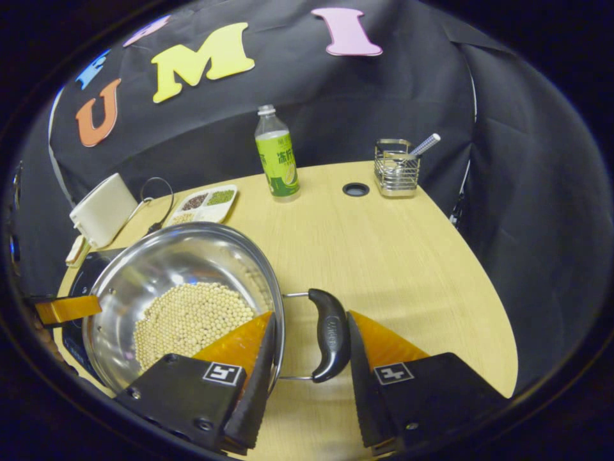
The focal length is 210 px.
Along the camera's viewing axis, the spot at pixel (x=217, y=316) is 19.1 centimetres out.
For the spot at pixel (x=387, y=129) versus the spot at pixel (x=290, y=229), closer to the camera is the spot at pixel (x=290, y=229).
Between the spot at pixel (x=275, y=329) and the spot at pixel (x=457, y=244), the one that comes first in depth is the spot at pixel (x=275, y=329).
Between the spot at pixel (x=290, y=229) and the spot at pixel (x=405, y=244), the distance is 18.7 centimetres.
